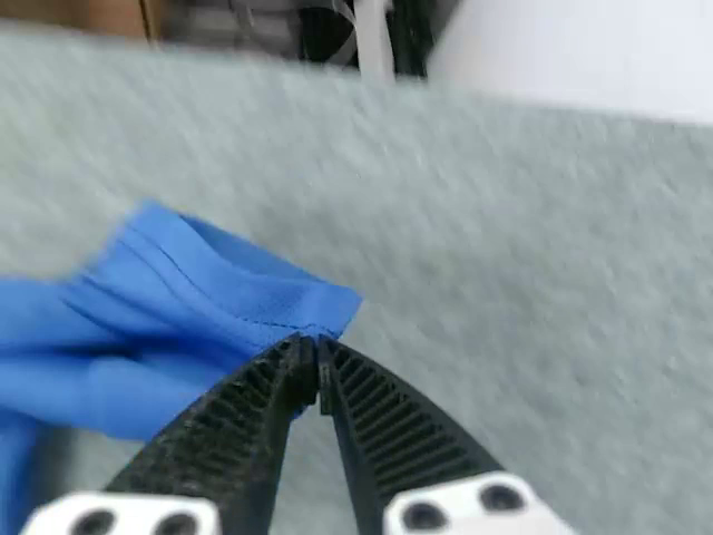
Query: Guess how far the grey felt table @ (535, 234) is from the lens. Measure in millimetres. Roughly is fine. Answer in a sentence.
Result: The grey felt table @ (535, 234) is at a depth of 309 mm.
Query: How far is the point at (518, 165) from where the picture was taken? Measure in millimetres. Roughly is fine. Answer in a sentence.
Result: Measured from the camera, the point at (518, 165) is 322 mm away.
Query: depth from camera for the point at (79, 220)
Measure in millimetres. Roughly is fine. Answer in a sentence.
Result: Relative to the camera, the point at (79, 220) sits at a depth of 271 mm.
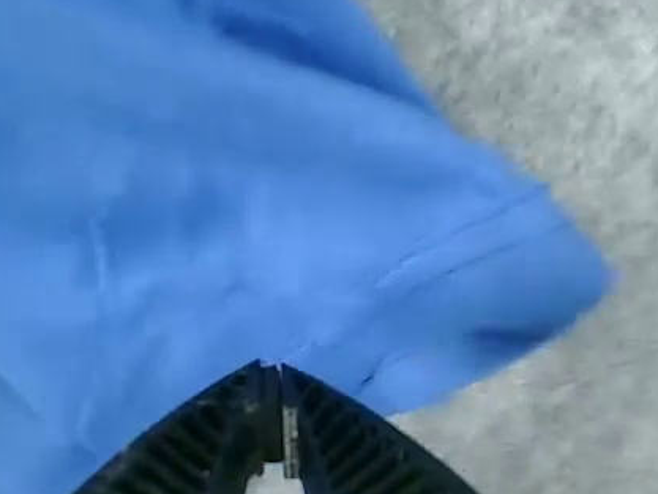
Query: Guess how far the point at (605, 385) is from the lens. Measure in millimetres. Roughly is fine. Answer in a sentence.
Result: The point at (605, 385) is at a depth of 161 mm.
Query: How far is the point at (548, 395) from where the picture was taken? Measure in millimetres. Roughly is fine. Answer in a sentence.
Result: Measured from the camera, the point at (548, 395) is 164 mm away.
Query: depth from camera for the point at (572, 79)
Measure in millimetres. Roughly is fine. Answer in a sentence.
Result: Relative to the camera, the point at (572, 79) sits at a depth of 132 mm.
